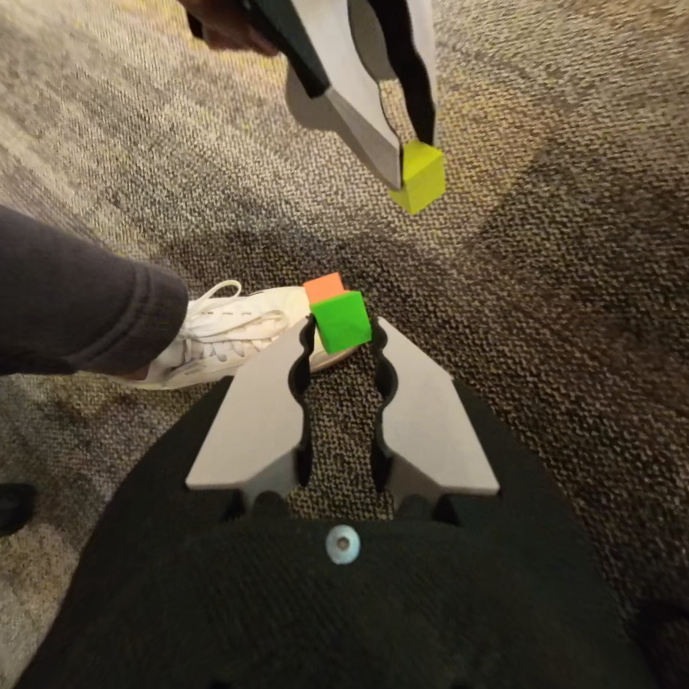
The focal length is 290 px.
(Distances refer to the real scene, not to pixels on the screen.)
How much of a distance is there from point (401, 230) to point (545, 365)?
217mm

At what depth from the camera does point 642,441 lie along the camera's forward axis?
0.884ft

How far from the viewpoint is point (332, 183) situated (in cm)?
37.7

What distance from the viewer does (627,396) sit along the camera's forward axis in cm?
27.7

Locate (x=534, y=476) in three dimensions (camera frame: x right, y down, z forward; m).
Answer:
(0.043, 0.030, 0.065)

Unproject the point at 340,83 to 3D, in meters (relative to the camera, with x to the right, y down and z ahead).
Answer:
(-0.002, -0.109, 0.121)

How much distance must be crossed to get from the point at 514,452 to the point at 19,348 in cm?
30.5

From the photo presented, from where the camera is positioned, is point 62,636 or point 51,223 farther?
point 51,223

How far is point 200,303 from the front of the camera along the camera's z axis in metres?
0.281

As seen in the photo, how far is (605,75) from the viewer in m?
0.320

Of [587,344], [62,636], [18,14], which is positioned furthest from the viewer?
[18,14]

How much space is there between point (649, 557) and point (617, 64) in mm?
502

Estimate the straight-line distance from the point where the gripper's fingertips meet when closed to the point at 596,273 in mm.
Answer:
301

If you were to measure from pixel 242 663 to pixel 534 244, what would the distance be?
383 mm

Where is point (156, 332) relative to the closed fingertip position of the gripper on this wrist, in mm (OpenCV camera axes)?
(-162, 4, 97)

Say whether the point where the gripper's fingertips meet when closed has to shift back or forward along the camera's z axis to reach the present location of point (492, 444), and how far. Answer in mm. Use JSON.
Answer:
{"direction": "back", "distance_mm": 81}

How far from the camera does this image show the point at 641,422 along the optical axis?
0.890 feet

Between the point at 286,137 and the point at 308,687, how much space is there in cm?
49.8

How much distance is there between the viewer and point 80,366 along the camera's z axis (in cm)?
23.9

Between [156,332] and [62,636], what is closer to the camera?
[62,636]

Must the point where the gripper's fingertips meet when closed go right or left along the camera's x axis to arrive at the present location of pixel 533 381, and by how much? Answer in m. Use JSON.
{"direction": "right", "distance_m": 0.193}

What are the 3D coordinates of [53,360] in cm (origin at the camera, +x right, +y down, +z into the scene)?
(-23.6, 1.3, 23.5)

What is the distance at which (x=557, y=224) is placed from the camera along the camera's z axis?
31.1 centimetres

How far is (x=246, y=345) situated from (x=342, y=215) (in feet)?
0.677

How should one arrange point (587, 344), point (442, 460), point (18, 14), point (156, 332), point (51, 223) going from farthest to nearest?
1. point (18, 14)
2. point (51, 223)
3. point (587, 344)
4. point (156, 332)
5. point (442, 460)

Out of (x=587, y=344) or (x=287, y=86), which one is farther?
(x=587, y=344)

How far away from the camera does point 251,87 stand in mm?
425
